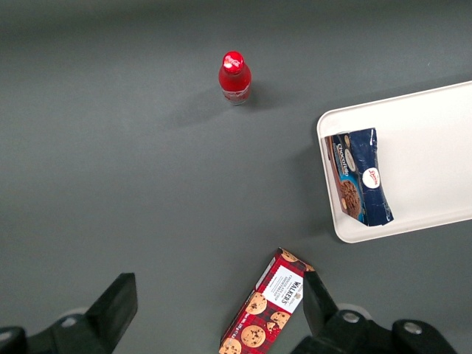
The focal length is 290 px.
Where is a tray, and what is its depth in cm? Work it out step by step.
Location: (423, 128)
Opposite edges: (391, 98), (418, 228)
Apparent size = sqrt((418 - 391)^2 + (228 - 98)^2) = 133 px
Physical size ≈ 26.7 cm
Distance = focal length * physical size / apparent size = 290 * 26.7 / 133 = 58.2 cm
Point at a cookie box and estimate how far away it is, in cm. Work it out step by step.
Location: (269, 306)
Opposite edges: (247, 298), (286, 323)
Apparent size = sqrt((286 - 247)^2 + (323 - 298)^2) = 46 px
Physical size ≈ 8.7 cm
Distance = focal length * physical size / apparent size = 290 * 8.7 / 46 = 54.8 cm
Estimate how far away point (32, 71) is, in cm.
55.5
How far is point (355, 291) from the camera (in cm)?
58.9
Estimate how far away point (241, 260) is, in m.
0.586
